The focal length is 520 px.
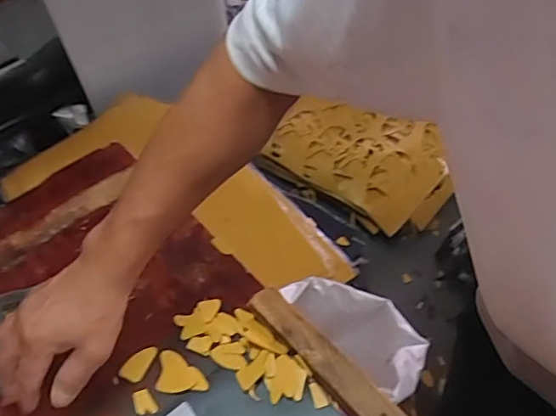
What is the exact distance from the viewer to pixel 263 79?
39.2 cm

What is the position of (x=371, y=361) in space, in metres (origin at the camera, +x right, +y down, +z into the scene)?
(0.181, 0.298, 1.008)

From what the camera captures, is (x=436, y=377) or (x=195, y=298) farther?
(x=436, y=377)

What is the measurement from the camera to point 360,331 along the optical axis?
105.3 centimetres

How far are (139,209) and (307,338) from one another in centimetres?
21.3

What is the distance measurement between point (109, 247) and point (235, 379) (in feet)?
0.613

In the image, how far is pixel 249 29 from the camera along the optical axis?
1.239ft

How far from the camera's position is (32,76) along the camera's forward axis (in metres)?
1.963

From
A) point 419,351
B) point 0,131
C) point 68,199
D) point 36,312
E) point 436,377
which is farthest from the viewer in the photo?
point 0,131

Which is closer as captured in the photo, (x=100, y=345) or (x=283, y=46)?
(x=283, y=46)

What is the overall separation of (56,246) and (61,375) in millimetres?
230

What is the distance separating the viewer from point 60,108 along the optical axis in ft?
6.146

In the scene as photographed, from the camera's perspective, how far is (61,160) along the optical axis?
1.624 m

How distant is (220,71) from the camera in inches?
16.10

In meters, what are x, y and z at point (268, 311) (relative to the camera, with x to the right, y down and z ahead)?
(-0.010, 0.109, 0.548)

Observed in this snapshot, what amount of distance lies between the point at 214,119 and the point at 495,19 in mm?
233

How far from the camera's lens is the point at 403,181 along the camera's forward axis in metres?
1.549

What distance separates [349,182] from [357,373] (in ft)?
3.599

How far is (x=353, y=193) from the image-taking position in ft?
5.070

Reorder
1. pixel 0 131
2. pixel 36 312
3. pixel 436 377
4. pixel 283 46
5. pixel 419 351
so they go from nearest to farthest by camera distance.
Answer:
1. pixel 283 46
2. pixel 36 312
3. pixel 419 351
4. pixel 436 377
5. pixel 0 131

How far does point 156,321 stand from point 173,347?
37mm

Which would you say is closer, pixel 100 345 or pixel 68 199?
pixel 100 345

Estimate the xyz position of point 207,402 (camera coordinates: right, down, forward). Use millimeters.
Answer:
(-69, 192, 510)
